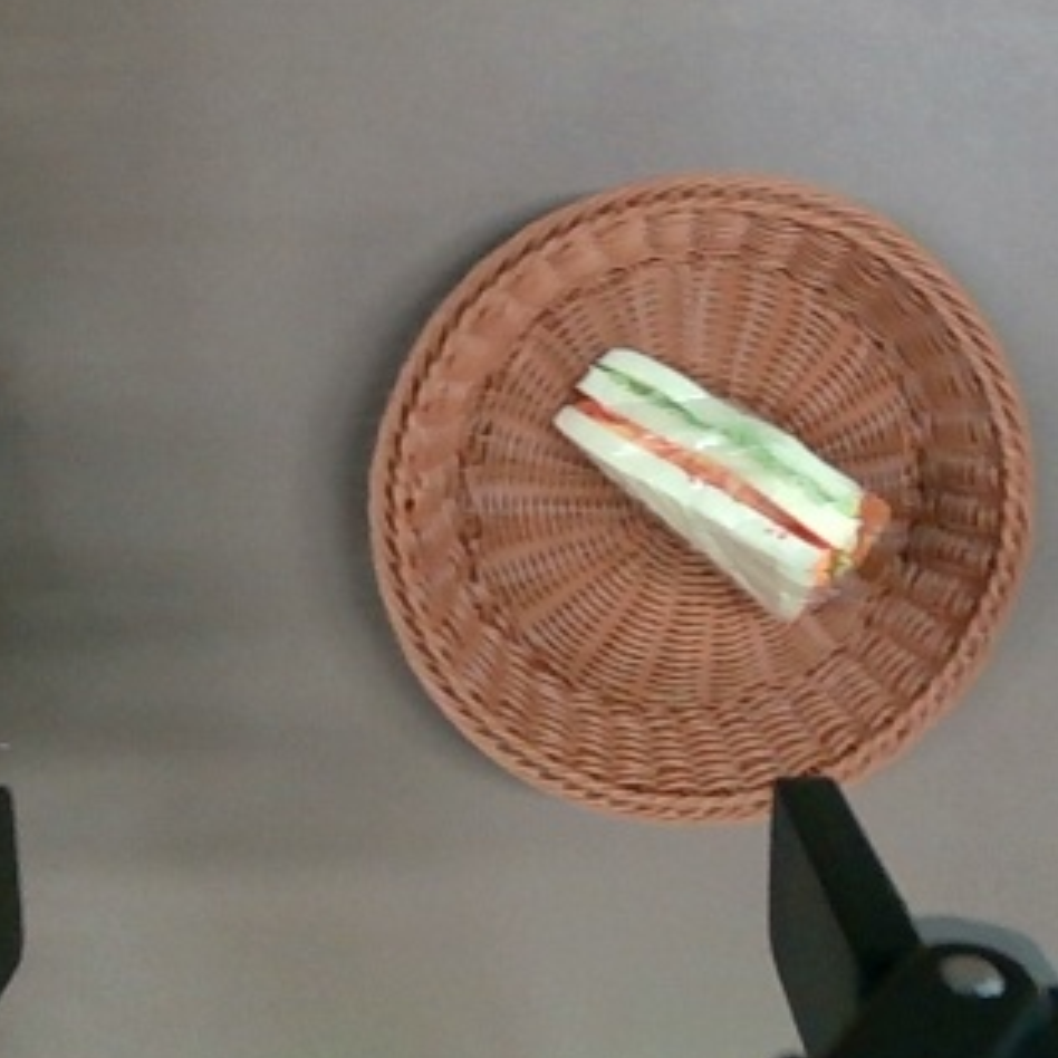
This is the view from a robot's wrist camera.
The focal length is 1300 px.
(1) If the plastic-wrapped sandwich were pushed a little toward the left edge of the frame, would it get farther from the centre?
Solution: no
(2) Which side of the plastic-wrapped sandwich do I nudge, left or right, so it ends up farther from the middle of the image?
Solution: left
